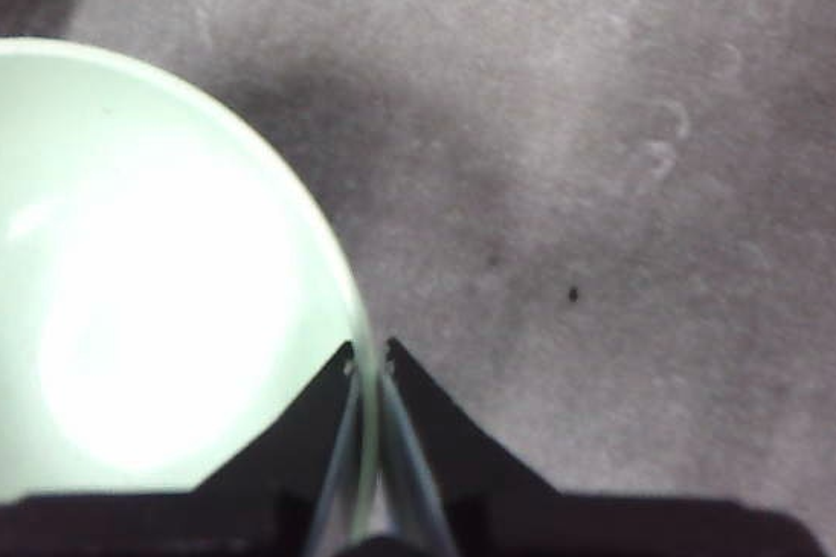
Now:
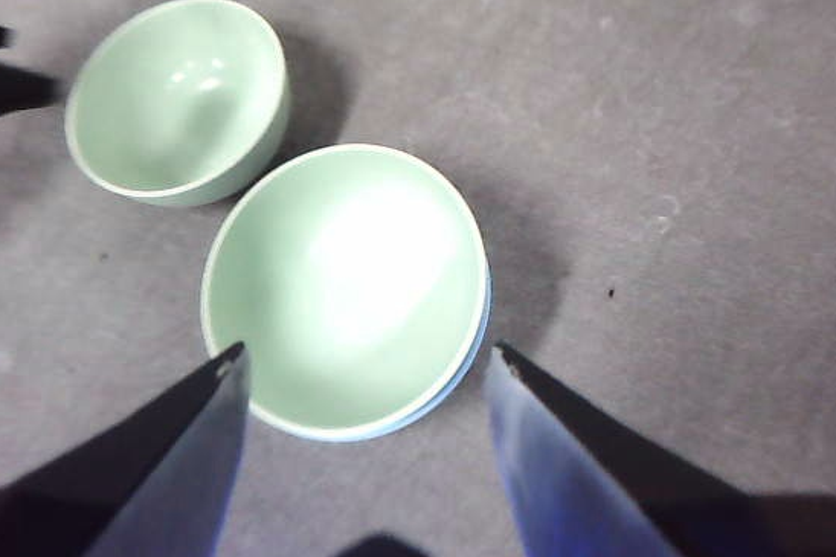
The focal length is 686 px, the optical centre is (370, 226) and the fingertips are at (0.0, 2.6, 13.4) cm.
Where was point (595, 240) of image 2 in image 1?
[542, 195]
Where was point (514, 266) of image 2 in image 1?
[403, 253]
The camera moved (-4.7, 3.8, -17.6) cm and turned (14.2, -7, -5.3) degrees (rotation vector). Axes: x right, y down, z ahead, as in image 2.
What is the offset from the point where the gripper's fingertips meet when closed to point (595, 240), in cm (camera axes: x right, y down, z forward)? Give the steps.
Match in image 1: (542, 195)
Lens distortion: small
Without the rotation = (542, 195) rotated by (-14.2, 7, 5.3) degrees = (634, 391)
Disparity in y = 391 - 240 = 151 px
Pixels from centre = 391 - 226 = 165 px
Depth = (focal length * move down - pixels from centre * move ahead) / disparity = (686 * 3.8 - 165 * (-17.6)) / 151 = (2606.8 - (-2904)) / 151 = 5510.8 / 151 = 36.5 cm
Right of the camera = (x - centre x) * depth / focal length = (595 - 370) * 36.5 / 686 = 12.0 cm
Down from the camera = (y - centre y) * depth / focal length = (240 - 226) * 36.5 / 686 = 0.7 cm
Offset = (right, down, depth) - fingertips = (12.0, 0.7, 36.5) - (0.0, 2.6, 13.4) = (12.0, -1.9, 23.1) cm
Between the fingers? no
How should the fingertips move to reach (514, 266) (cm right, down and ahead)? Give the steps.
Match in image 1: (403, 253)
Lens distortion: small
Without the rotation = (403, 253) rotated by (-14.2, 7, 5.3) degrees = (480, 437)
Disparity in y = 437 - 266 = 171 px
Pixels from centre = 437 - 226 = 211 px
Depth = (focal length * move down - pixels from centre * move ahead) / disparity = (686 * 3.8 - 211 * (-17.6)) / 171 = (2606.8 - (-3713.6)) / 171 = 6320.4 / 171 = 37.0 cm
Right of the camera = (x - centre x) * depth / focal length = (514 - 370) * 37.0 / 686 = 7.8 cm
Down from the camera = (y - centre y) * depth / focal length = (266 - 226) * 37.0 / 686 = 2.2 cm
Offset = (right, down, depth) - fingertips = (7.8, 2.2, 37.0) - (0.0, 2.6, 13.4) = (7.8, -0.4, 23.6) cm
Between the fingers? no
